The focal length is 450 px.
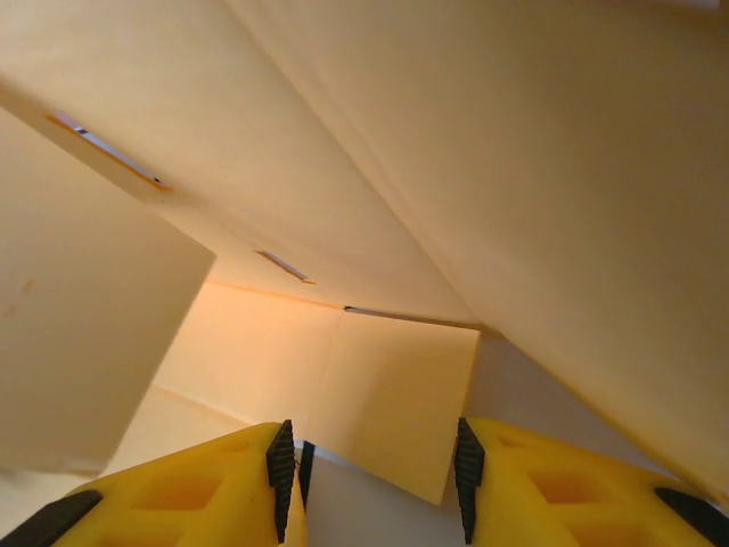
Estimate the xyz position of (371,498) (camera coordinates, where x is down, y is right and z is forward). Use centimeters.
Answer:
(5.4, 0.2, 10.9)

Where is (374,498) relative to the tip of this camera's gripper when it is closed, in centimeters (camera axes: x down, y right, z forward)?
(1.9, 0.0, 1.6)

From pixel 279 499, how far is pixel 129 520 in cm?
3.0

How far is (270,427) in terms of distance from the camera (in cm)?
8.5

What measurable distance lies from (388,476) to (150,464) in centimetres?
5.8

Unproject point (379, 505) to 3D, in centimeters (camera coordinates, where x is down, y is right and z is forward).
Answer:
(5.5, 0.4, 10.8)

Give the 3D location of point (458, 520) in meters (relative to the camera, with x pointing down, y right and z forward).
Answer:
(0.054, 0.021, 0.099)

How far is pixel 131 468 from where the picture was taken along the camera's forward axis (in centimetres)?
7.0

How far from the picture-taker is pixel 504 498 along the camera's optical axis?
6.3 cm

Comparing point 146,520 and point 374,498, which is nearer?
point 146,520

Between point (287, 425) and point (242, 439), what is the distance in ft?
0.035

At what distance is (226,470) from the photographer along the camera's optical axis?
0.229 ft

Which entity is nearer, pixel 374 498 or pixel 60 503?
pixel 60 503

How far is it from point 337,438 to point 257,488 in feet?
0.173

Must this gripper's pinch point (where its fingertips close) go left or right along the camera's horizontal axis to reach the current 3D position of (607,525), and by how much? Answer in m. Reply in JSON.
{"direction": "right", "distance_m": 0.029}

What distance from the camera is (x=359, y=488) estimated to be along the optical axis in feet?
0.366

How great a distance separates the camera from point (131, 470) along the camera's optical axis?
0.069 m

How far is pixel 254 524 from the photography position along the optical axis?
0.067 metres

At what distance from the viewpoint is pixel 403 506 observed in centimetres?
10.5

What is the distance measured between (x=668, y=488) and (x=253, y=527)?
0.059 m

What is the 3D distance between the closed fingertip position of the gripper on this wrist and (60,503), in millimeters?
54

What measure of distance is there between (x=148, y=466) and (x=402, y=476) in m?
0.060

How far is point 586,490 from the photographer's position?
0.224ft
